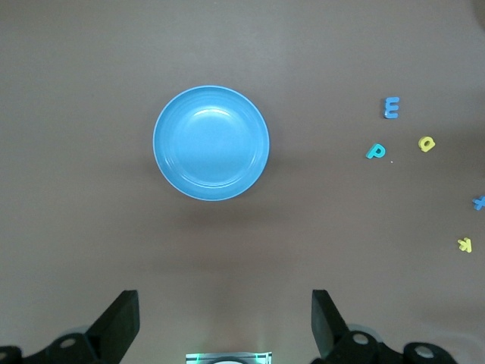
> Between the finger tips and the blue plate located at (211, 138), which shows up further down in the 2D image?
The finger tips
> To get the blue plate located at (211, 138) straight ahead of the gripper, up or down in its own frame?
Up
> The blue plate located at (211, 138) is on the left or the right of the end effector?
left
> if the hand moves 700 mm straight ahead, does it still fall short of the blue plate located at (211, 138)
No
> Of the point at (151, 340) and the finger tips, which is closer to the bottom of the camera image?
The point at (151, 340)
